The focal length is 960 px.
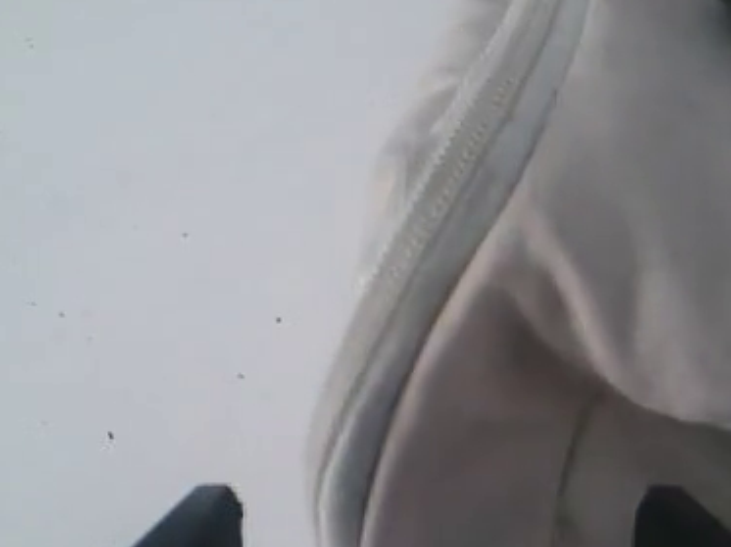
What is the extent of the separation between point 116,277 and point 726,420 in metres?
0.282

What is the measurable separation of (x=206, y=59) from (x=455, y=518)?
31.0 cm

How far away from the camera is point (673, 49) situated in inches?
6.28

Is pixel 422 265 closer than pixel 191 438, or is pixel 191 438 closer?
pixel 422 265

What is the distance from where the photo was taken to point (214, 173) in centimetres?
38.8

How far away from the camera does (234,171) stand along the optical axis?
1.263 feet

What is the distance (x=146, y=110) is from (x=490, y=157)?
0.979 ft

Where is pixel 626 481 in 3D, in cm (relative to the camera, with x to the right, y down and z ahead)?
(4.4, 3.5, 15.8)

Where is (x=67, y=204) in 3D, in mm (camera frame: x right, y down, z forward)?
(-122, -28, 407)

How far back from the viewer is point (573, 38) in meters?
0.158

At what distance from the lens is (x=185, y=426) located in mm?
332

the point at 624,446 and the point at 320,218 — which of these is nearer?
the point at 624,446

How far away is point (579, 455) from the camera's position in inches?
6.27

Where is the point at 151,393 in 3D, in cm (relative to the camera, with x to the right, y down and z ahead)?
(-7.5, 4.2, 34.4)

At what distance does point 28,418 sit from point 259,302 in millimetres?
94

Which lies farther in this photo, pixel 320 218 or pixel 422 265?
pixel 320 218

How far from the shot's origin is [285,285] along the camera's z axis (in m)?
0.347

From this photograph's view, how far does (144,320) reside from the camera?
1.186 feet

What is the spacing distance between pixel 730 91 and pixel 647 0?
2.1 centimetres

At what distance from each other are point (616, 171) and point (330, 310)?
0.640 ft

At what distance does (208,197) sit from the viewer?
38.3 cm
